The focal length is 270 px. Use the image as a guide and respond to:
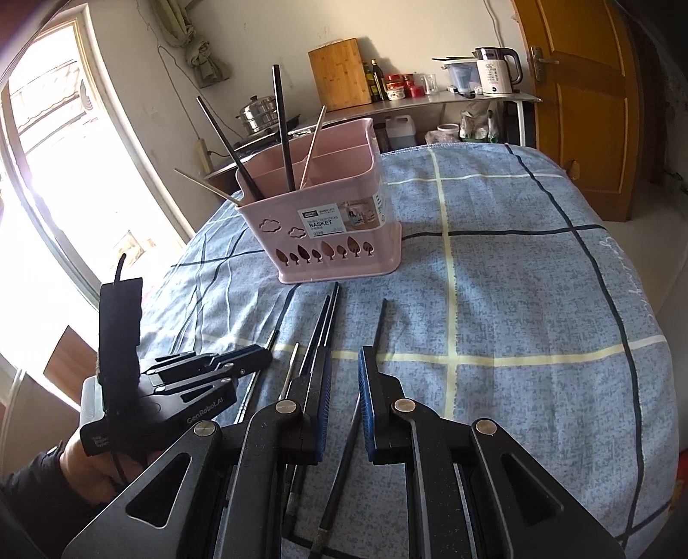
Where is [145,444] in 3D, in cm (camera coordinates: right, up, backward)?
(-11.7, -9.3, -10.4)

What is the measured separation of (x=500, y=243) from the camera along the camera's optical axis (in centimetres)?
24.0

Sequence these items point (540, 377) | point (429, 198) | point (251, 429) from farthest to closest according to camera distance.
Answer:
point (429, 198)
point (540, 377)
point (251, 429)

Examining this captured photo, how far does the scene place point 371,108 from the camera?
106.9cm

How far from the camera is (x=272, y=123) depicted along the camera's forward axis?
4.014 feet

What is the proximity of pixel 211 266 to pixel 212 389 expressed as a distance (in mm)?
296

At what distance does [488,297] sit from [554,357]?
0.079 m

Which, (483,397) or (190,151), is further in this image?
(190,151)

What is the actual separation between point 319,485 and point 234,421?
0.321 ft

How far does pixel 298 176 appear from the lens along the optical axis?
0.252 meters

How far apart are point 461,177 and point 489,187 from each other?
54 millimetres

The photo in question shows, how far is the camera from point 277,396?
0.206m

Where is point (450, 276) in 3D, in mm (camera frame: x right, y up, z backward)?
(101, 11, -233)

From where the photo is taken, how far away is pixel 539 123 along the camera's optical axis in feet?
2.645

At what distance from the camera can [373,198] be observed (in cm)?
21.7

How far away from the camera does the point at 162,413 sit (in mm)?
116

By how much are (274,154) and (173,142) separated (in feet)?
4.594

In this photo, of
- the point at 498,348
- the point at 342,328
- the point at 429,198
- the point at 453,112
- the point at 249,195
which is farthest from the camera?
the point at 453,112

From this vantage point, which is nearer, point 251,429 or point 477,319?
point 251,429

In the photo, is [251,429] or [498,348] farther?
[498,348]

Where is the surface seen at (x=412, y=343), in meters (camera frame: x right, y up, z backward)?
(0.055, -0.043, -0.202)

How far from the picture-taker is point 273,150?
0.279m

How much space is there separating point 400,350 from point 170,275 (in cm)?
47.1
